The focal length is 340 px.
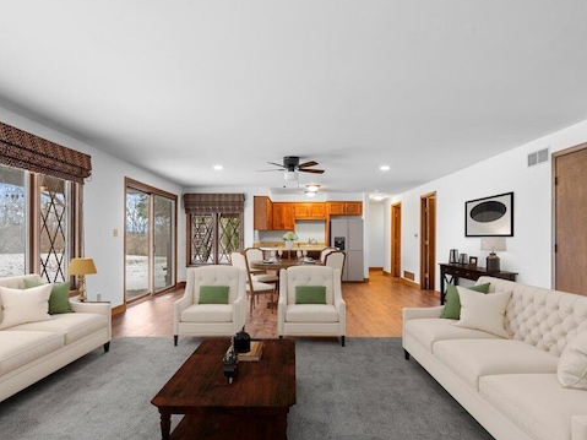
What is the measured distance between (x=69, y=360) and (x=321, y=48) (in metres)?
3.29

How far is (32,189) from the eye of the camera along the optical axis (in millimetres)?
3881

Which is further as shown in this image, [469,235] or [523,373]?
[469,235]

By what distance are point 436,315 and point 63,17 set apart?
12.1 feet

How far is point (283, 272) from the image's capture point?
4.26 m

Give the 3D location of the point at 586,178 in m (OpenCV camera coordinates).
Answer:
(3.18, -0.45, 3.74)

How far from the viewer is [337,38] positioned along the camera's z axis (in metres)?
2.21

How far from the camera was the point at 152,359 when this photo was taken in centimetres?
337

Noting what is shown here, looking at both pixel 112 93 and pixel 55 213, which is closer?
pixel 112 93

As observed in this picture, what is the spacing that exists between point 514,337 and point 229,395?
229 centimetres

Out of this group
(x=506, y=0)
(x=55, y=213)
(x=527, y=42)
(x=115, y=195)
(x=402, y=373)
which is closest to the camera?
(x=506, y=0)

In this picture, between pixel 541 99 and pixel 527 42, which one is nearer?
pixel 527 42

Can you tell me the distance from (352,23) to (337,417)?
2.51 m

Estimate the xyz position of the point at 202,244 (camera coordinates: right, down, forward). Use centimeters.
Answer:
(-224, 62, 843)

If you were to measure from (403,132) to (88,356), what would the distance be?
4281 mm

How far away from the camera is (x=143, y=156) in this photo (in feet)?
17.5

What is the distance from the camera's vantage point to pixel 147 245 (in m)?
6.67

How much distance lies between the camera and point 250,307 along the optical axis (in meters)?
5.56

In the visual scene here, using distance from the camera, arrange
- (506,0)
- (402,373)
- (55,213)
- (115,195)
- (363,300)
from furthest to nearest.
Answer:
(363,300)
(115,195)
(55,213)
(402,373)
(506,0)

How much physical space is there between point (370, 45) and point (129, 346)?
3767 millimetres

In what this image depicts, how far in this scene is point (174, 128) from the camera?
13.1ft

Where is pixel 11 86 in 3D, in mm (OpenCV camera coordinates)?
(-2380, -1123, 2929)

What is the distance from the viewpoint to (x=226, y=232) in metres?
8.52
